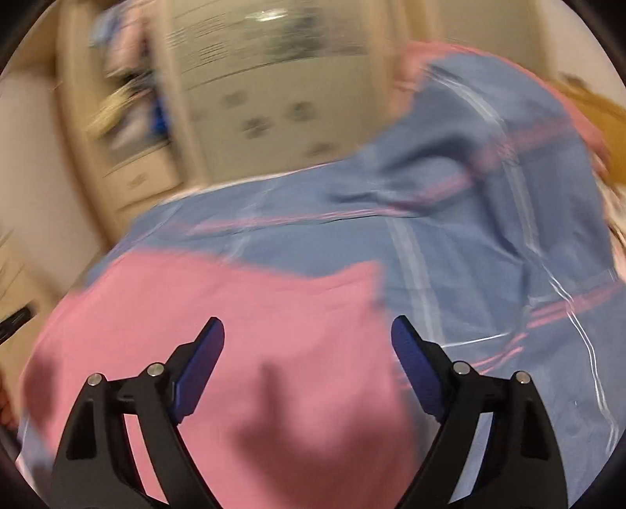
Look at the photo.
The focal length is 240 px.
I want the one farther from the camera, the surface at column 235, row 423 or the surface at column 232, row 119.
1: the surface at column 235, row 423 2: the surface at column 232, row 119
=> 2
Let me check the distance from the surface at column 324, row 106 to the surface at column 232, row 119.
1: 35cm 2: 11cm 3: 62cm 4: 20cm
=> 1
In the actual world, the surface at column 175, row 215 is how far from the surface at column 406, row 283?
1: 34cm 2: 65cm
=> 2
Is it more than 40cm from the camera to the surface at column 175, row 215?
1: Yes 2: No
=> 1
i need the depth for the surface at column 501, row 139
1: 30cm 2: 52cm 3: 17cm
=> 1
Guess how far the surface at column 406, row 283 is from the lens.
1: 18cm 2: 121cm 3: 34cm 4: 64cm
=> 3
The surface at column 180, row 233 vs the surface at column 324, row 106, which is nearer the lens?
1: the surface at column 324, row 106 2: the surface at column 180, row 233
=> 2
